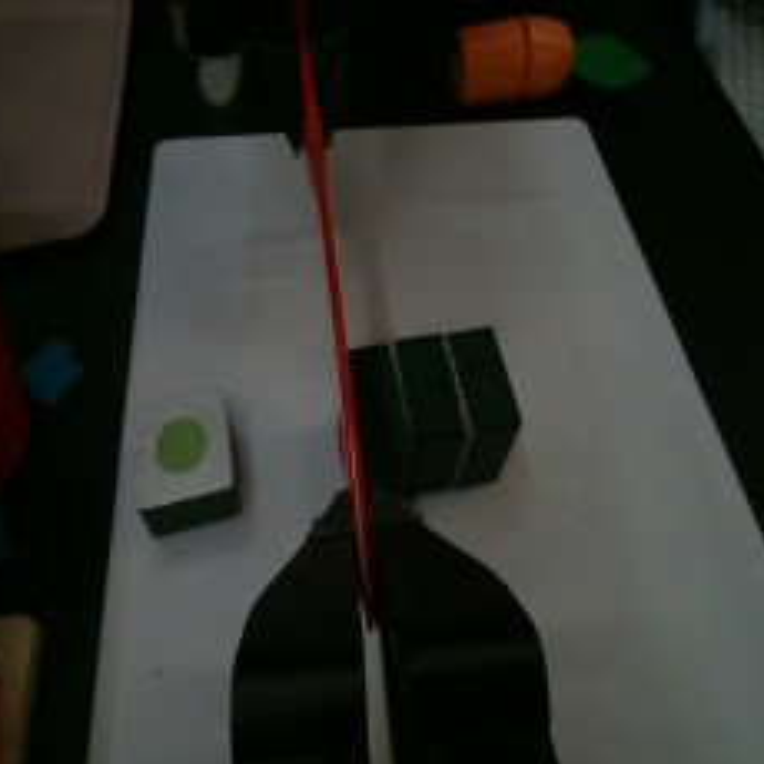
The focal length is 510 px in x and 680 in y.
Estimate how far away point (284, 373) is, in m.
0.228
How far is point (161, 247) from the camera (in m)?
0.260
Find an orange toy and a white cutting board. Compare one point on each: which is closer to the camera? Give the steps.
Orange toy: pixel (523, 51), depth ≈ 29.1 cm
White cutting board: pixel (606, 536), depth ≈ 20.1 cm
Comparison: 20.1 < 29.1
Closer to the camera: white cutting board
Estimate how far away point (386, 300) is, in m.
0.250
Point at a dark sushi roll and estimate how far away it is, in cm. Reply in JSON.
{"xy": [433, 410], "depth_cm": 17.4}
